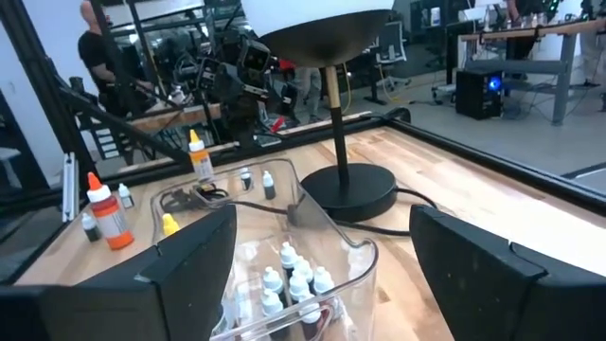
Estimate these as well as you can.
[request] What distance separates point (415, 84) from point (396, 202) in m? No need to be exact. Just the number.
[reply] 4.4
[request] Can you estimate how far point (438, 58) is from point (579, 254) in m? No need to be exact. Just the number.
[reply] 4.4
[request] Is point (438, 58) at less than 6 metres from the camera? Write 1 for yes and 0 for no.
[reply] 1
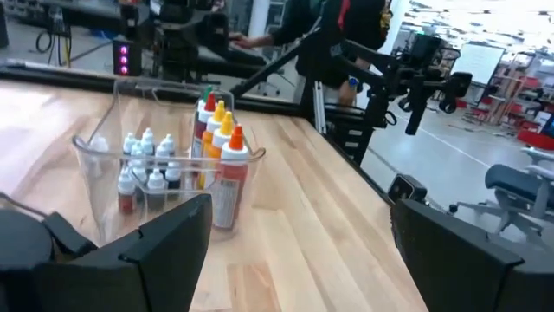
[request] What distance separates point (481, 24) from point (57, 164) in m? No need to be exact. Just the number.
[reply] 3.3
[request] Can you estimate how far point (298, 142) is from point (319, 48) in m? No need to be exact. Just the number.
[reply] 0.4
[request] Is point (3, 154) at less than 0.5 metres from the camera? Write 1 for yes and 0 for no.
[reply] 1
